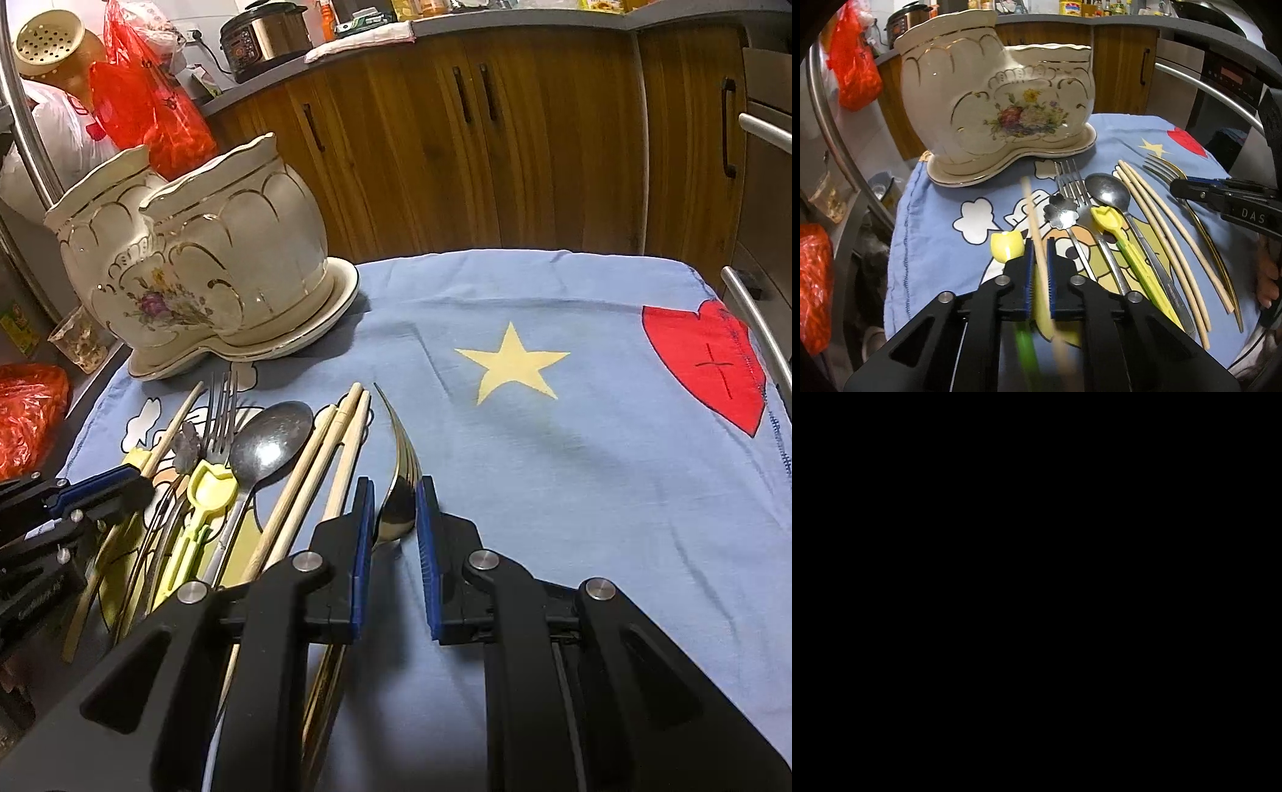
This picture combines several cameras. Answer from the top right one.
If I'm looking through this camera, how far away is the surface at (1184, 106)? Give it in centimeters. ~36.9 centimeters.
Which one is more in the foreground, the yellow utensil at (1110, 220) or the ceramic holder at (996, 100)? The ceramic holder.
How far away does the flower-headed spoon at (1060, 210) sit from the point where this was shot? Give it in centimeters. ~14.9 centimeters.
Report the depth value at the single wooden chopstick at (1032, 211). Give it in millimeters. ~151 millimeters.
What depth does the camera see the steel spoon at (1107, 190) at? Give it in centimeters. ~16.1 centimeters.
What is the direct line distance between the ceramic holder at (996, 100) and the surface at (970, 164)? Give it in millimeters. ~59 millimeters.
